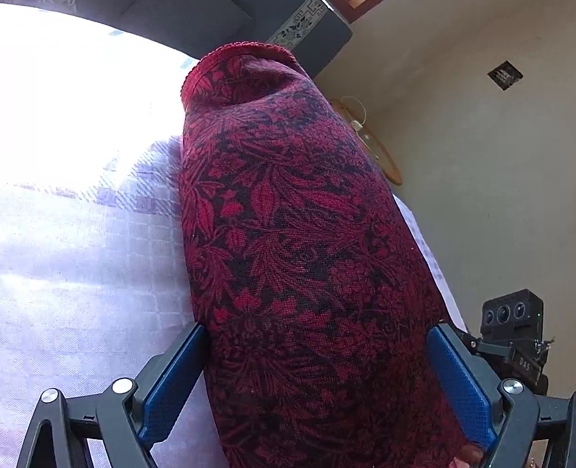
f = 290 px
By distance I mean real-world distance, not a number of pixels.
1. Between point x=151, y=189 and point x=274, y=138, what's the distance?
~3.7 in
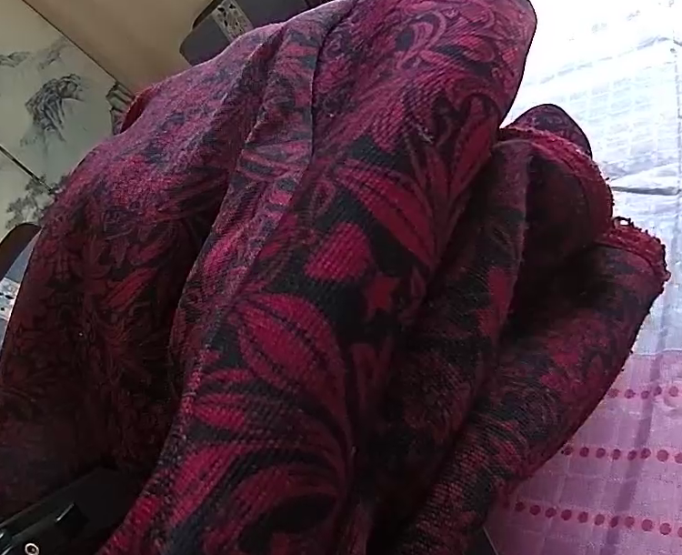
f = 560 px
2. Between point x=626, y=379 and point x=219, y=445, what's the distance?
~5.8 in
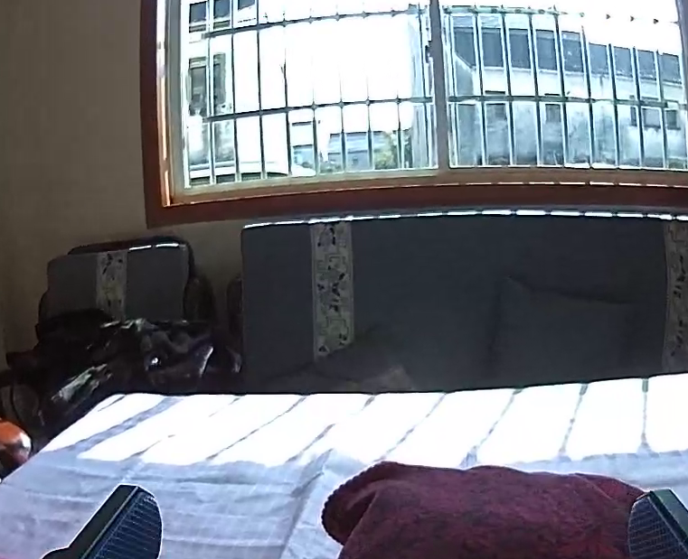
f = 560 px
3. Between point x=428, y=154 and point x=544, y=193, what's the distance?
~17.2 in
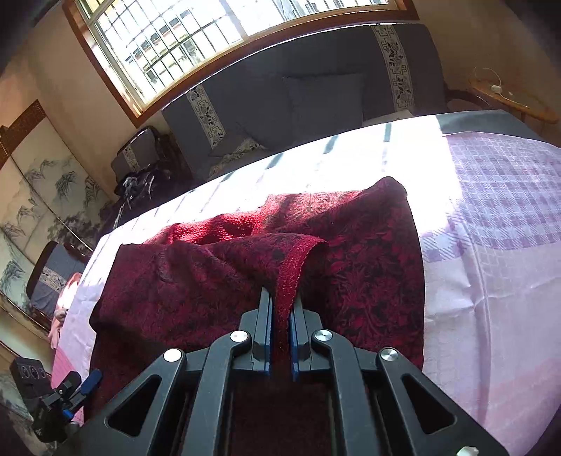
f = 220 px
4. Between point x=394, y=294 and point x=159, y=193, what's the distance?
~42.2 in
